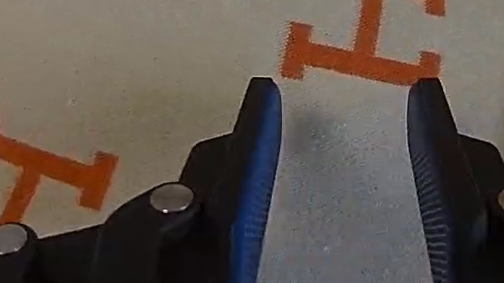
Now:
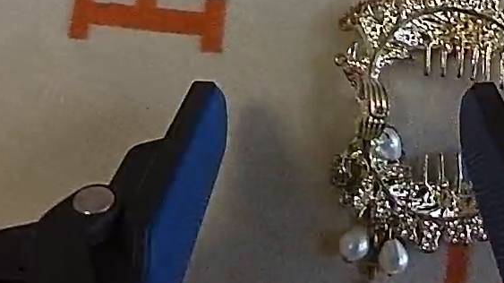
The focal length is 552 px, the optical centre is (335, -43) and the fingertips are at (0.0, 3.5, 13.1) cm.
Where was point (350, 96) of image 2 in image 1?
out of view
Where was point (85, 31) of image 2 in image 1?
[300, 72]
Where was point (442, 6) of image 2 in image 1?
out of view
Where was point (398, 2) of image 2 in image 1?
out of view
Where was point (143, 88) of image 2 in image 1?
[358, 133]
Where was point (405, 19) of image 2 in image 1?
out of view
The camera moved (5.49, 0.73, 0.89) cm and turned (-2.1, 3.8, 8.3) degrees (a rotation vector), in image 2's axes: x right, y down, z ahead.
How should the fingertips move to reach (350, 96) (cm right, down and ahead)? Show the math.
Match in image 1: out of view, so can't triangulate
Depth by eye ≈ 14.6 cm
Right of the camera = (x − centre x) × depth / focal length = (350 − 335) × 14.6 / 552 = 0.4 cm
Down from the camera = (y − centre y) × depth / focal length = (96 − (-43)) × 14.6 / 552 = 3.7 cm
From the fingertips = (right, down, depth) − fingertips = (0.4, 3.7, 14.6) − (0.0, 3.5, 13.1) = (0.4, 0.2, 1.5) cm
Between the fingers? maybe
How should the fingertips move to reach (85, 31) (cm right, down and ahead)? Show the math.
Match in image 1: (300, 72)
Lens distortion: too large to triangulate
Depth by eye ≈ 14.4 cm
Right of the camera ≈ -7.1 cm
Down from the camera ≈ 2.1 cm
From the fingertips = (right, down, depth) − fingertips = (-7.1, 2.1, 14.4) − (0.0, 3.5, 13.1) = (-7.1, -1.4, 1.3) cm
Between the fingers? no
